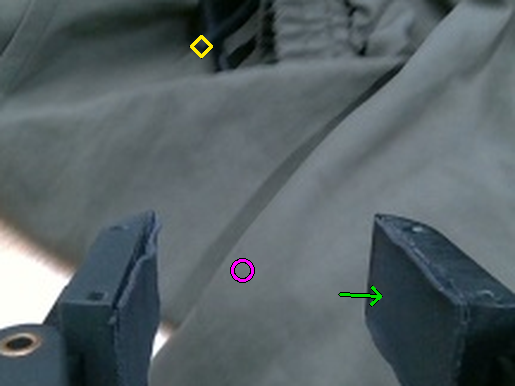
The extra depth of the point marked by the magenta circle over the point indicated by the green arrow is 5.0 cm.
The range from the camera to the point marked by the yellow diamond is 20.1 cm.
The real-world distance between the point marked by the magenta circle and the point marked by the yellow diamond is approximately 9.8 cm.
